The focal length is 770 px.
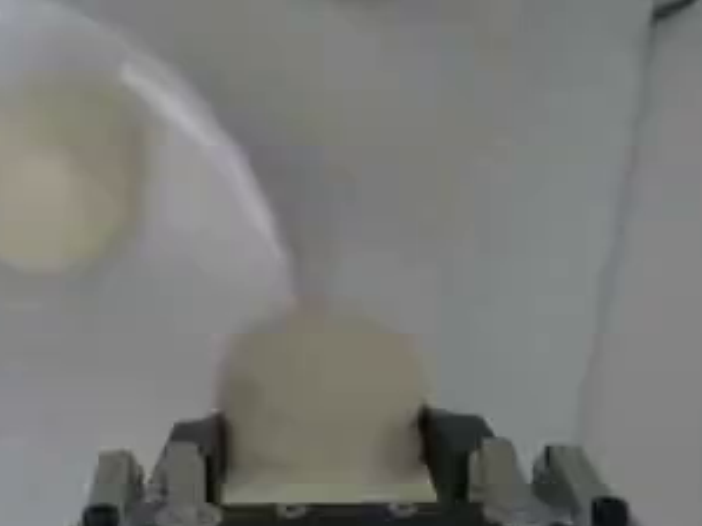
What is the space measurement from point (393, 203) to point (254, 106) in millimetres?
92

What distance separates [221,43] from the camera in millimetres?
377

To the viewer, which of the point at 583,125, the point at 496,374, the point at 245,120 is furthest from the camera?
the point at 583,125

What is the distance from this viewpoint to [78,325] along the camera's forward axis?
329mm

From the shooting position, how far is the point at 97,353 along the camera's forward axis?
331 millimetres

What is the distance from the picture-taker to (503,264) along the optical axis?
1.486 ft

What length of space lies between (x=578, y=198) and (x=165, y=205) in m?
0.264

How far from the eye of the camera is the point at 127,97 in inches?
13.24

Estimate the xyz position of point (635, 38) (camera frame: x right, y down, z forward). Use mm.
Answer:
(187, -149, 519)

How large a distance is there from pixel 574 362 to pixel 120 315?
276 millimetres

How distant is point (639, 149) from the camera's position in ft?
1.682

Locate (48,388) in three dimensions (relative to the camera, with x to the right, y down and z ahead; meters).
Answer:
(-0.130, 0.054, 0.320)

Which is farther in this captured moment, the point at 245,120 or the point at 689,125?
the point at 689,125

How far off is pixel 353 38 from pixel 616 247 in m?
0.217

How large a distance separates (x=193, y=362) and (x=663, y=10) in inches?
15.87

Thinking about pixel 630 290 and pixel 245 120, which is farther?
pixel 630 290

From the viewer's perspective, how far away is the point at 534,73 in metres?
0.475

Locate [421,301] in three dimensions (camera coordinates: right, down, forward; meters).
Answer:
(0.037, 0.021, 0.423)

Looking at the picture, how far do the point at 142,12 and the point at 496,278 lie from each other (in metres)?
0.242

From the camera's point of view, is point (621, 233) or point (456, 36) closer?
point (456, 36)

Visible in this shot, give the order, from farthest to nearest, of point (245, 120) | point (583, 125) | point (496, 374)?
1. point (583, 125)
2. point (496, 374)
3. point (245, 120)

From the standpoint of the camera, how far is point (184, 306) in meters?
0.350

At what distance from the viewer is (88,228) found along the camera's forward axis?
33.3cm
